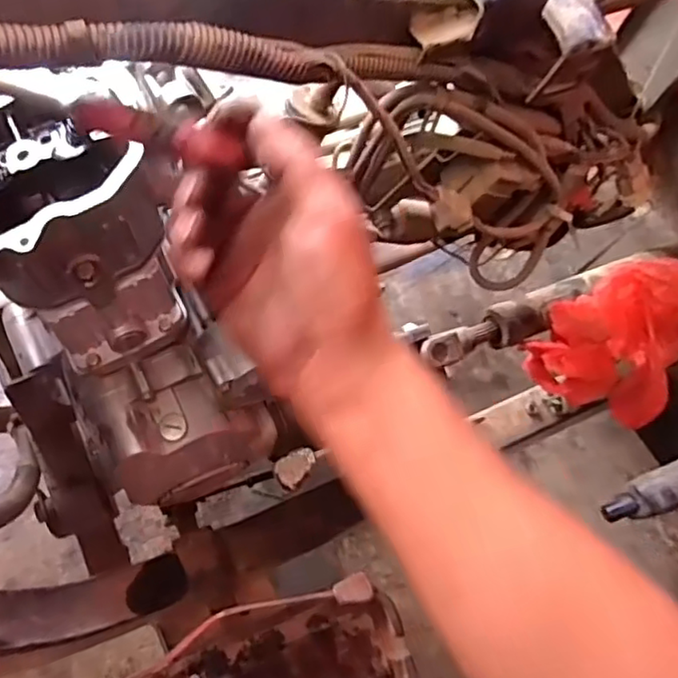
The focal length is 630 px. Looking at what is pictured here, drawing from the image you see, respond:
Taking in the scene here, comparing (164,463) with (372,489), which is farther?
(164,463)

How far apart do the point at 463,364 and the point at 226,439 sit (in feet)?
2.415

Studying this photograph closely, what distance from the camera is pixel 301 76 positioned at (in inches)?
13.90

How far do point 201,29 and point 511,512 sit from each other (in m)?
0.272

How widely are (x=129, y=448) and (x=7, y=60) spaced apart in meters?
0.298

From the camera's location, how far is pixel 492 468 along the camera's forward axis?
1.032 ft

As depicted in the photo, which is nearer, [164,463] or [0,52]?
[0,52]

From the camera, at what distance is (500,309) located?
27.33 inches

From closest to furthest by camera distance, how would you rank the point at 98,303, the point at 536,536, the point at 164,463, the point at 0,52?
the point at 0,52, the point at 536,536, the point at 98,303, the point at 164,463

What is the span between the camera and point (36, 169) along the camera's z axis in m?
0.364

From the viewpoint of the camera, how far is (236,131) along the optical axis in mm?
316

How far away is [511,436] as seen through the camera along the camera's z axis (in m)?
0.754

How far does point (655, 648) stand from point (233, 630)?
1.483ft

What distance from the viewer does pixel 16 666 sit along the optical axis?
43.6cm

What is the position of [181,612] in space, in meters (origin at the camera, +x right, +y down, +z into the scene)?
(-0.155, 0.267, 0.580)

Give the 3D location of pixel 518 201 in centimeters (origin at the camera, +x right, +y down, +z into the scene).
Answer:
(12.7, -10.0, 50.6)

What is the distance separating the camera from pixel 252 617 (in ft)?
2.111

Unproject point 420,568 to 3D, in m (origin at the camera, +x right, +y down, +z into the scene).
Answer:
(0.037, 0.113, 0.313)

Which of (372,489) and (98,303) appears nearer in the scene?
(372,489)

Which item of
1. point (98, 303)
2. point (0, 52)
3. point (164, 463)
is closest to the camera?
point (0, 52)

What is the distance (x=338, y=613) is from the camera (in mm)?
651

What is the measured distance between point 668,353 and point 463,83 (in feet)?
1.311

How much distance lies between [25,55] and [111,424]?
290 millimetres
